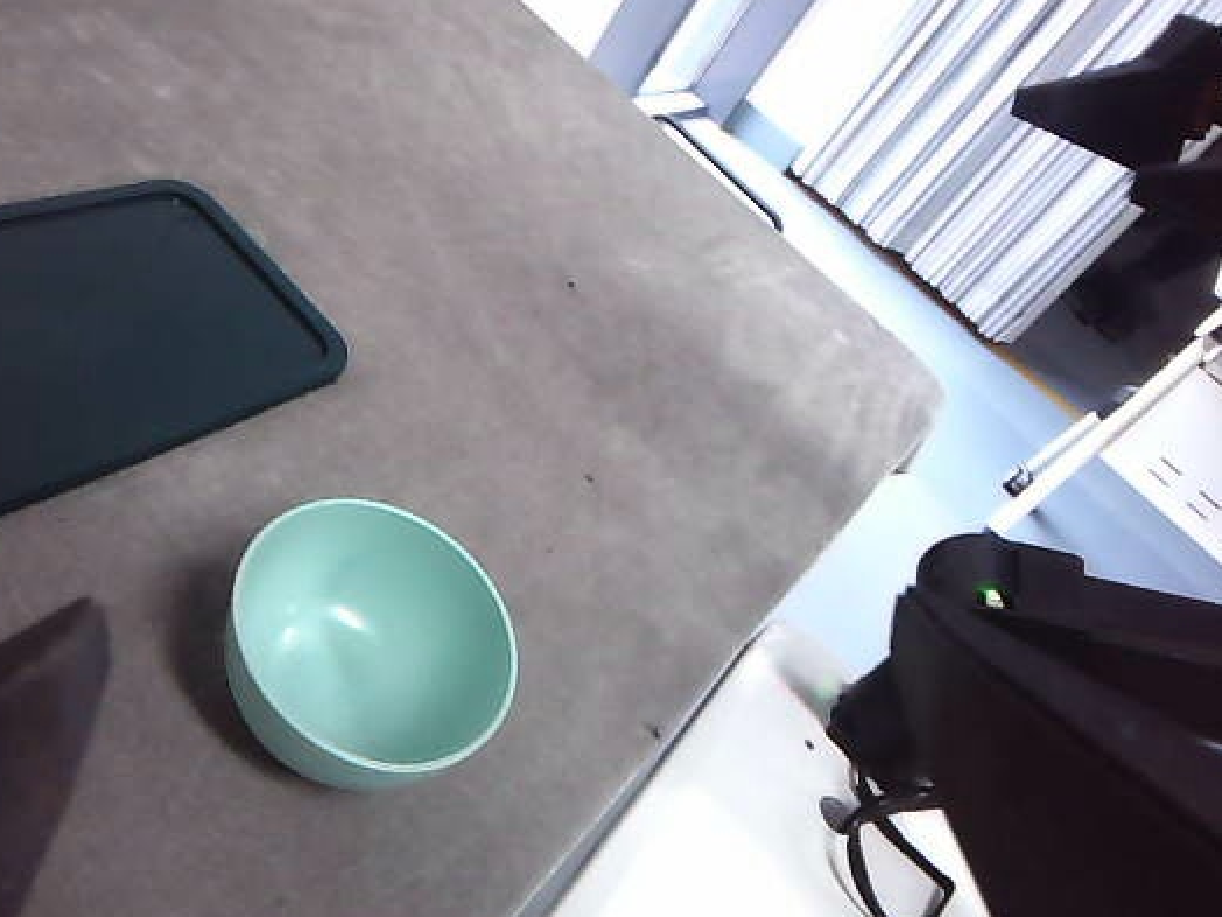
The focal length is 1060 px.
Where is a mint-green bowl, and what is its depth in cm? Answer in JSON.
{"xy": [374, 642], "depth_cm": 46.5}
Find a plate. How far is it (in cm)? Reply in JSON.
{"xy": [43, 346], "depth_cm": 49.6}
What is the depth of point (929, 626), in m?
0.112
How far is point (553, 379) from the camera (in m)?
0.690
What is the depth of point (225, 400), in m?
0.527
